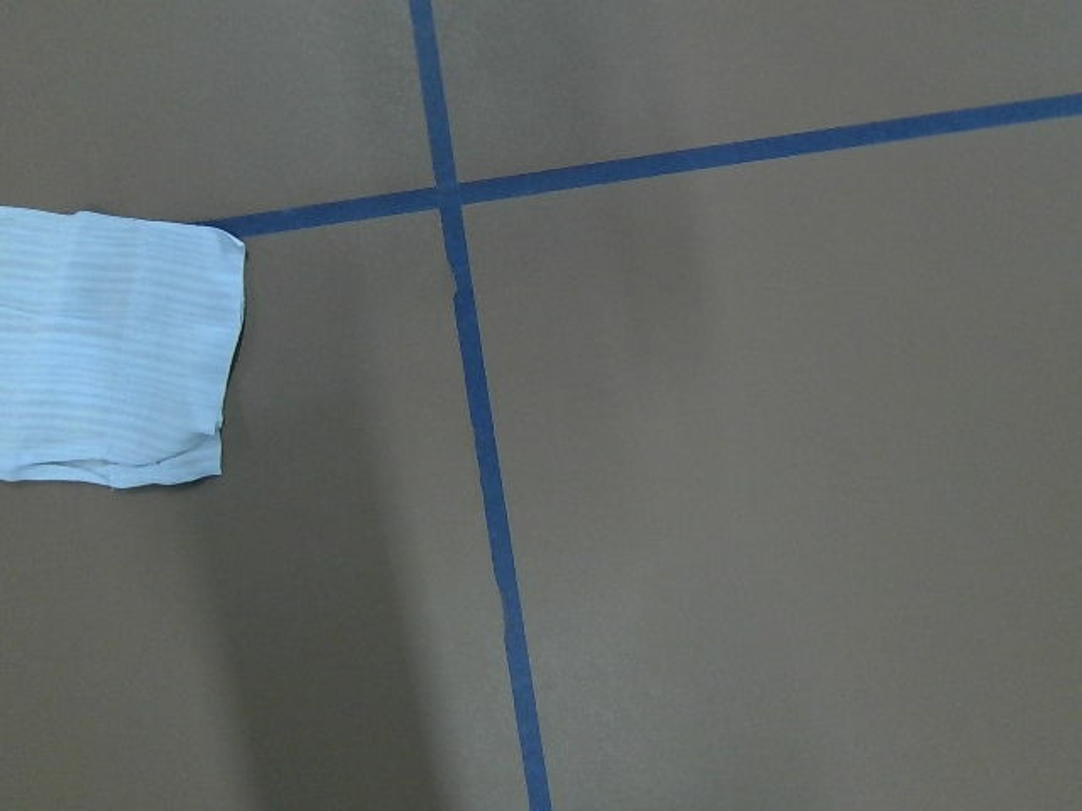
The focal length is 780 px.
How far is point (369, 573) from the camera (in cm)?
36.1
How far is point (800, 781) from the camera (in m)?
0.363
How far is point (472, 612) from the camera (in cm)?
36.1
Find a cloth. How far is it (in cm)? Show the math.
Position in the image: (122, 311)
Edges: (108, 483), (124, 218)
Apparent size = √((124 - 108)² + (483 - 218)²) = 265 px
True size ≈ 12.1 cm
Depth = focal length · true size / apparent size = 780 · 12.1 / 265 = 35.6 cm
